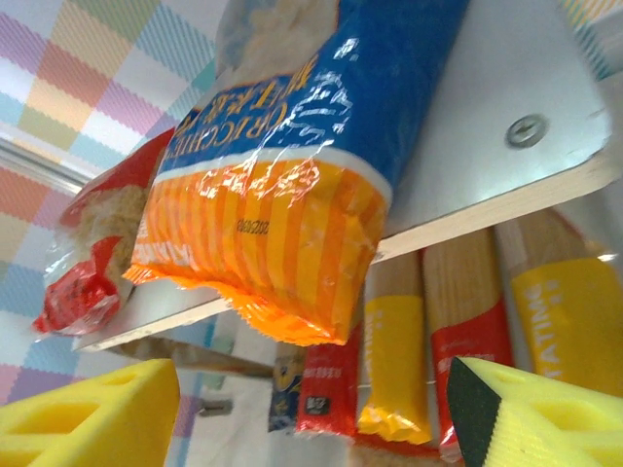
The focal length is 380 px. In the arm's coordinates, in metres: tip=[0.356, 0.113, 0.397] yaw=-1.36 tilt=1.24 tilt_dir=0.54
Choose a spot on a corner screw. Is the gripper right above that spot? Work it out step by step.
Corner screw: pixel (529, 130)
Spot straight below the gripper: (405, 407)
Gap right in the image ≈ 0.063 m
Gap up in the image ≈ 0.069 m
Image right, in the arm's axes = (cos(yaw), sin(yaw)) = (cos(-1.36), sin(-1.36)) = (0.209, -0.978)
Image up, in the arm's axes = (-sin(yaw), cos(yaw)) = (0.978, 0.209)
Move = gap right × image right + gap up × image up = 0.063 × (0.209, -0.978) + 0.069 × (0.978, 0.209) = (0.081, -0.047) m
Goal = tip + move = (0.356, 0.113) + (0.081, -0.047) = (0.437, 0.066) m
Distance to move = √(0.081² + (-0.047)²) = 0.094 m
Lined up (within 0.02 m)? 0.094 ≥ 0.02, so no
